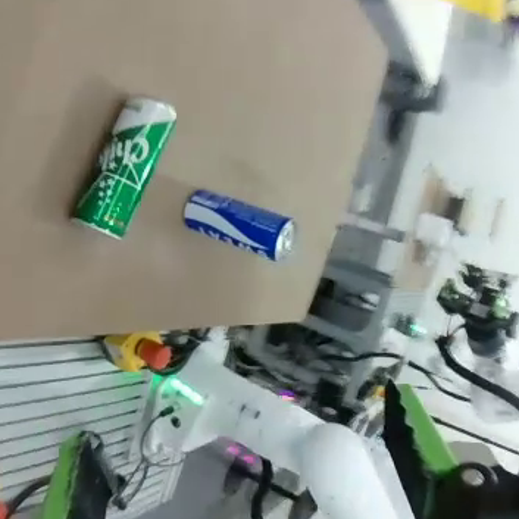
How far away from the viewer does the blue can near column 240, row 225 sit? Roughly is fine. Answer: 0.60 m
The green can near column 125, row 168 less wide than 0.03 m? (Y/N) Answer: N
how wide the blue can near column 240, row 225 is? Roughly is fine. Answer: 0.05 m
